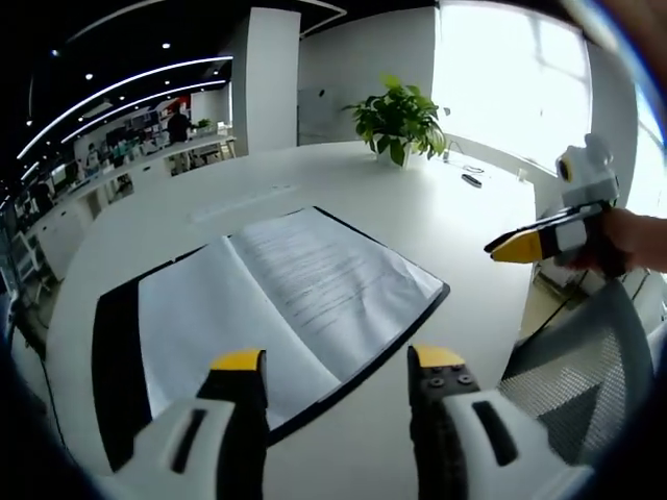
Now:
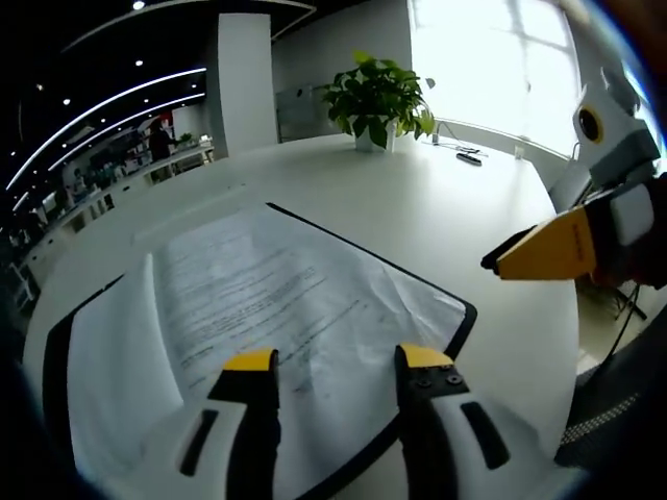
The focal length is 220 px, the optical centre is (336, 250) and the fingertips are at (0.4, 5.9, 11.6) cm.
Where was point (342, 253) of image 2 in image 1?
[375, 247]
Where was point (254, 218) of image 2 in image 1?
[310, 217]
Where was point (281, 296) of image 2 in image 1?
[342, 267]
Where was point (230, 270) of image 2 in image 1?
[304, 250]
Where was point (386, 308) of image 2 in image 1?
[401, 276]
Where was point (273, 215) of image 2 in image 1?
[321, 216]
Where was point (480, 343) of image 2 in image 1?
[451, 309]
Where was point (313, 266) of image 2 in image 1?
[358, 253]
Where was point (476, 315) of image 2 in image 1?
[450, 290]
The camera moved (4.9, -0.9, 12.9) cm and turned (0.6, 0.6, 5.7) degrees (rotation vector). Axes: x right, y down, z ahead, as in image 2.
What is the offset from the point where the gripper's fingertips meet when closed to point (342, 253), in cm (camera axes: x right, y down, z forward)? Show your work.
Match in image 1: (375, 247)
Lens distortion: small
Without the rotation = (375, 247) rotated by (-0.6, -0.6, -5.7) degrees = (372, 246)
Parallax in x = 372 − 342 = 30 px
Pixels from centre = 372 − 336 = 36 px
Depth = (focal length × move right − pixels from centre × move ahead) ÷ parallax = (220 × 4.9 − 36 × 12.9) ÷ 30 = (1078 − 464.4) ÷ 30 = 613.6 ÷ 30 = 20.5 cm
Right of the camera = (x − centre x) × depth ÷ focal length = (342 − 336) × 20.5 ÷ 220 = 0.6 cm
Down from the camera = (y − centre y) × depth ÷ focal length = (253 − 250) × 20.5 ÷ 220 = 0.3 cm
From the fingertips = (right, down, depth) − fingertips = (0.6, 0.3, 20.5) − (0.4, 5.9, 11.6) = (0.2, -5.6, 8.9) cm
Would closing now pinch that exact spot? no
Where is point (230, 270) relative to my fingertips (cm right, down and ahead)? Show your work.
Match in image 1: (304, 250)
Lens distortion: too large to triangulate
Estimated depth ≈ 18.6 cm
Right of the camera ≈ -9.7 cm
Down from the camera ≈ 1.9 cm
From the fingertips = (right, down, depth) − fingertips = (-9.7, 1.9, 18.6) − (0.4, 5.9, 11.6) = (-10.1, -4.0, 7.0) cm
Would closing now pinch that exact spot? no
